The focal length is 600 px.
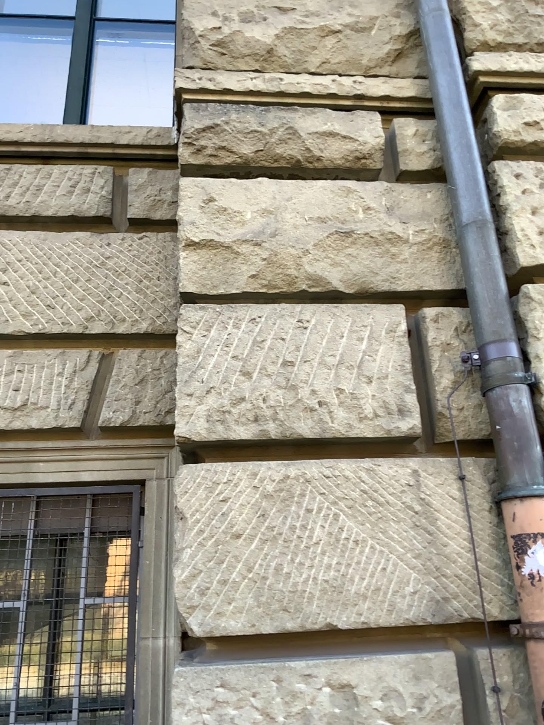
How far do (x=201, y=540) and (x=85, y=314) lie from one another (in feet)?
3.42

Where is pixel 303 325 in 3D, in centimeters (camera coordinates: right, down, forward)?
(10, -9, 187)

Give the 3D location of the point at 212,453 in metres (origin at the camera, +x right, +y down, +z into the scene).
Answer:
(-0.18, 0.30, 1.80)

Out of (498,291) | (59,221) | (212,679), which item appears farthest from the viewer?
(59,221)

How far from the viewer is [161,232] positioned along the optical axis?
7.95 feet

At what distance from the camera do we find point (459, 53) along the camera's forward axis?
2.30 meters

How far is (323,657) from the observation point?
154cm

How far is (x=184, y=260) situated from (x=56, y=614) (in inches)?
53.2

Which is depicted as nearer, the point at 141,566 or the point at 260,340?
the point at 260,340

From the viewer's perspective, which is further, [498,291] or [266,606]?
[498,291]

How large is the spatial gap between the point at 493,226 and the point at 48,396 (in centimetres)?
163

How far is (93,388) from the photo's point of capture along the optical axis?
7.02ft

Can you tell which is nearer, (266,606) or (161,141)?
(266,606)

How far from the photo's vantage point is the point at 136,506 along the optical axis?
84.1 inches

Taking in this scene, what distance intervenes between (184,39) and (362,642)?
2.25 metres

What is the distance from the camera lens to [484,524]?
1.68 metres

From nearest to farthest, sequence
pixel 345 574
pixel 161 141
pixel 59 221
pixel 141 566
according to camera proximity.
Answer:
1. pixel 345 574
2. pixel 141 566
3. pixel 59 221
4. pixel 161 141

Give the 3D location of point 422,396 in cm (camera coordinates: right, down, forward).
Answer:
(46, 13, 184)

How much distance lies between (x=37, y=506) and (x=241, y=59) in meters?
1.86

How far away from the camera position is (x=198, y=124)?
2137 mm

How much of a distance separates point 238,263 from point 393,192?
64 centimetres

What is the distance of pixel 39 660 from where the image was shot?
2.11m

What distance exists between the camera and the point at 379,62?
2436 millimetres
